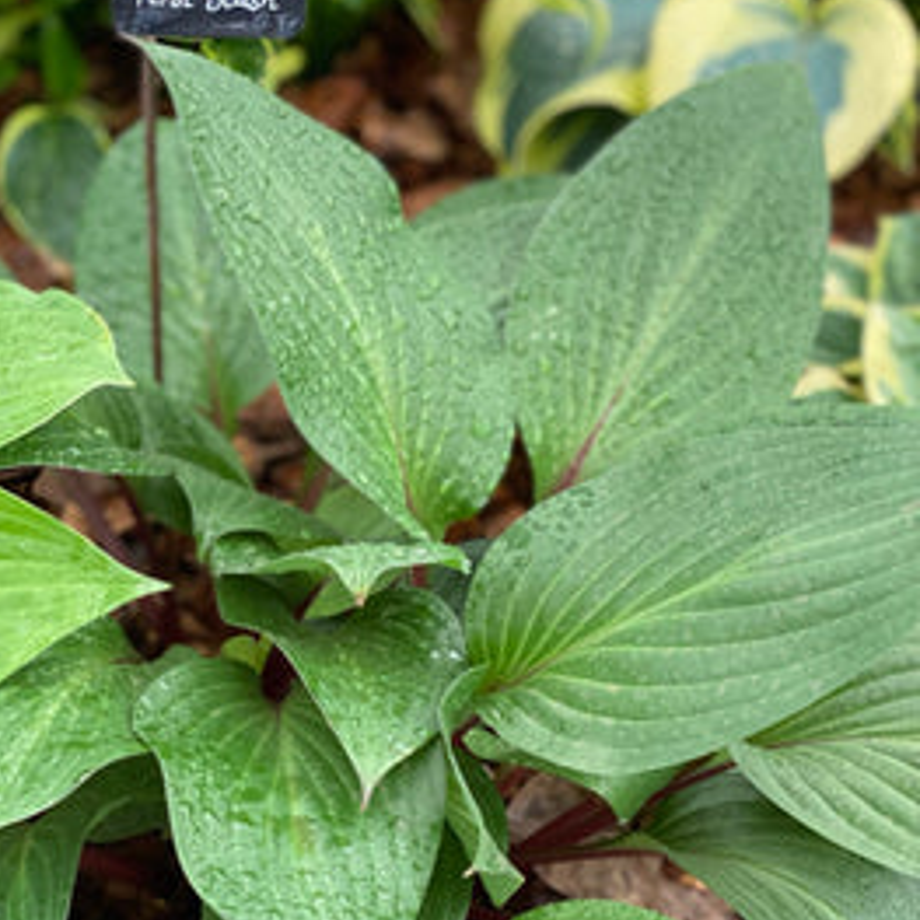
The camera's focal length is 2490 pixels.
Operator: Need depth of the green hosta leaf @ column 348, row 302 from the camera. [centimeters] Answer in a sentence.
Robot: The green hosta leaf @ column 348, row 302 sits 92.0 cm from the camera.
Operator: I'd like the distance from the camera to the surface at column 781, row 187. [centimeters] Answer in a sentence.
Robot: From where the picture was taken, the surface at column 781, row 187 is about 98.8 cm away.
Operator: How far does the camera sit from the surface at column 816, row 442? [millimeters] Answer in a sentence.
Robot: Seen from the camera, the surface at column 816, row 442 lies at a depth of 844 mm.
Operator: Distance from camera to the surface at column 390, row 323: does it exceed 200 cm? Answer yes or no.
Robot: No.
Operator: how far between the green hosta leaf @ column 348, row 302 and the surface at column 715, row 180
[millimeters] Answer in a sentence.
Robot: From the green hosta leaf @ column 348, row 302 to the surface at column 715, row 180 it is 173 mm.
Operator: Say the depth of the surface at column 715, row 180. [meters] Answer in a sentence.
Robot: From where the picture was taken, the surface at column 715, row 180 is about 0.989 m away.
